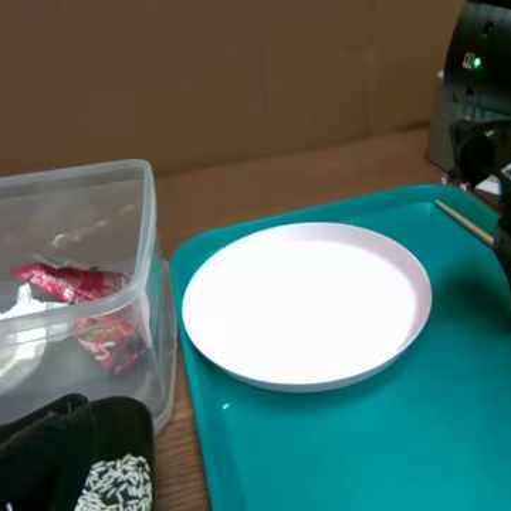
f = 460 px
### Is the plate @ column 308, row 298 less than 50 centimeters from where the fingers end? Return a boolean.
true

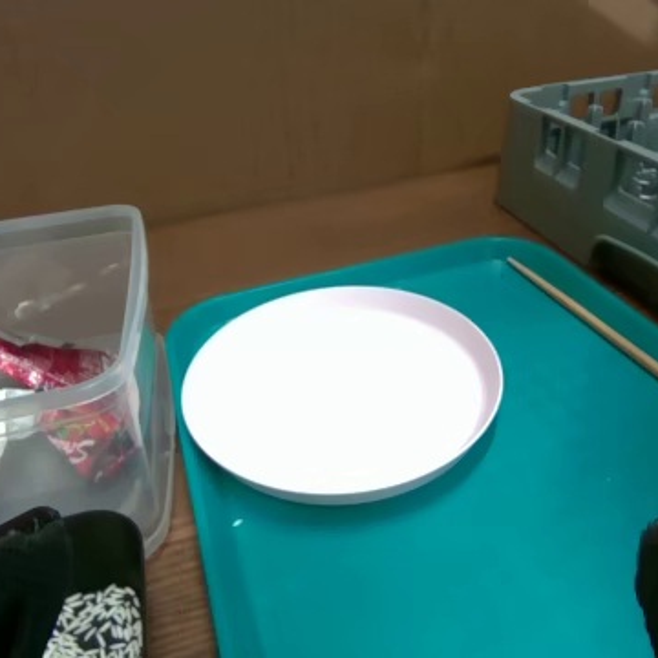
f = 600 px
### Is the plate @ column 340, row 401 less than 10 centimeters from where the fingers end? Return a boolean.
false

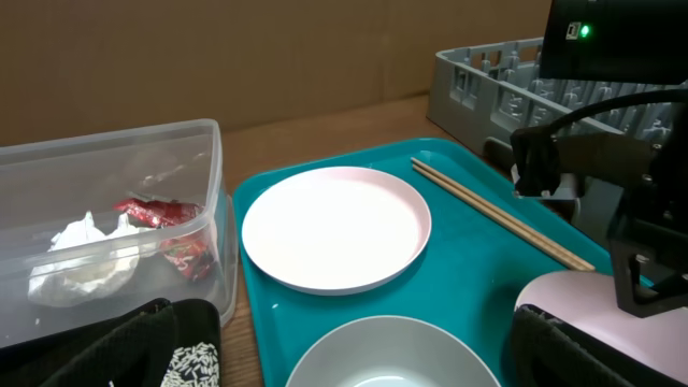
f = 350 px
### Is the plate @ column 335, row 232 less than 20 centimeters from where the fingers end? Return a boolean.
false

